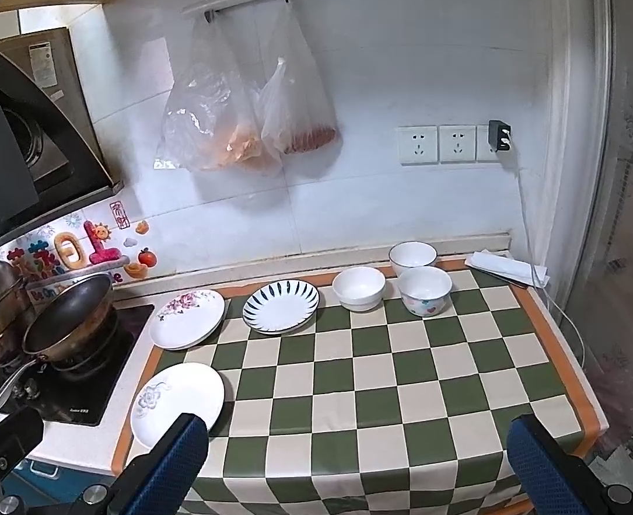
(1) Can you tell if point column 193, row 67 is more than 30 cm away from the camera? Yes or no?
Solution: yes
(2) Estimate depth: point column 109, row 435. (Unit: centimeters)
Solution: 58.9 cm, roughly.
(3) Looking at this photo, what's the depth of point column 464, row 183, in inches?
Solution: About 31.2 in.
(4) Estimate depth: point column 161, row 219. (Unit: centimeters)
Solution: About 88.3 cm.
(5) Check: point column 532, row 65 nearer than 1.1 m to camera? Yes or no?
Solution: yes
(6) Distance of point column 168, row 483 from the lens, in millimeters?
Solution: Point column 168, row 483 sits about 77 mm away.
